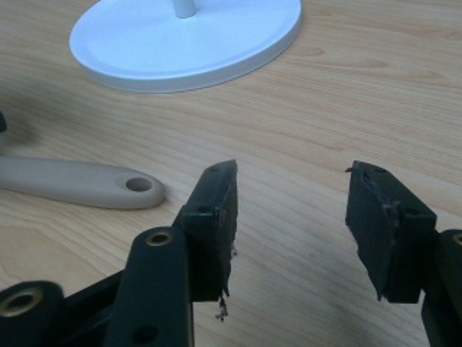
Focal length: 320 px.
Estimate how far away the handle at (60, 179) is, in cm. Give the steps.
True size: about 2.1 cm
Edge pixels: (58, 199), (63, 161)
Apparent size = sqrt((63 - 58)^2 + (199 - 161)^2) = 38 px
Depth = focal length * true size / apparent size = 320 * 2.1 / 38 = 17.7 cm
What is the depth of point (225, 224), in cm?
8.3
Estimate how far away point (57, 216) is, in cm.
17.0
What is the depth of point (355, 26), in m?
0.269
